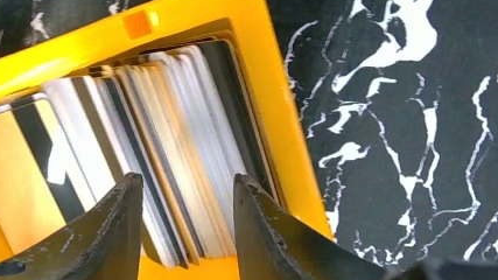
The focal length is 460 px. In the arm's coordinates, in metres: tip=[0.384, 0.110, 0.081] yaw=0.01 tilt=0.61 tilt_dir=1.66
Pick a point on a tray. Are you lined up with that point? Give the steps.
Tray: pixel (202, 0)
Going straight down, the gripper lands at: (194, 159)
Gap right in the image ~ 0.006 m
Gap up in the image ~ 0.059 m
Image right, in the arm's axes = (cos(yaw), sin(yaw)) = (cos(0.01), sin(0.01)) = (1.000, 0.010)
Image up, in the arm's axes = (-sin(yaw), cos(yaw)) = (-0.010, 1.000)
Move = gap right * image right + gap up * image up = 0.006 * (1.000, 0.010) + 0.059 * (-0.010, 1.000) = (0.005, 0.059) m
New position = tip + move = (0.384, 0.110) + (0.005, 0.059) = (0.389, 0.169) m
Distance to move = sqrt(0.005**2 + 0.059**2) = 0.059 m
Lined up (within 0.02 m)? 0.059 >= 0.02, so no
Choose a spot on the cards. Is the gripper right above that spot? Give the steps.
Cards: pixel (167, 134)
Going straight down, the gripper lands at: (194, 159)
Gap right in the image ~ -0.010 m
Gap up in the image ~ 0.010 m
Image right, in the arm's axes = (cos(yaw), sin(yaw)) = (cos(0.01), sin(0.01)) = (1.000, 0.010)
Image up, in the arm's axes = (-sin(yaw), cos(yaw)) = (-0.010, 1.000)
Move = gap right * image right + gap up * image up = -0.010 * (1.000, 0.010) + 0.010 * (-0.010, 1.000) = (-0.010, 0.010) m
New position = tip + move = (0.384, 0.110) + (-0.010, 0.010) = (0.374, 0.120) m
Distance to move = sqrt((-0.010)**2 + 0.010**2) = 0.014 m
Lined up (within 0.02 m)? 0.014 < 0.02, so yes
